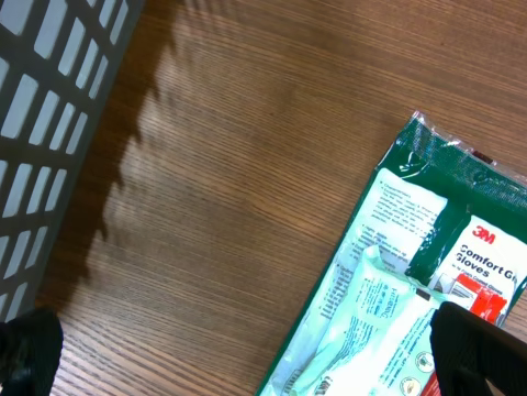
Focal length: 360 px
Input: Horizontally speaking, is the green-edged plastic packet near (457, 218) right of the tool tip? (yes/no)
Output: Yes
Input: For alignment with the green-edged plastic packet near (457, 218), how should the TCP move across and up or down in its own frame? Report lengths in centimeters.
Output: Right: 15 cm, down: 5 cm
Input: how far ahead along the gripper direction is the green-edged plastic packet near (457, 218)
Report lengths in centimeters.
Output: 15 cm
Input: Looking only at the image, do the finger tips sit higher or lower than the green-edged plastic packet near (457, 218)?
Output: Lower
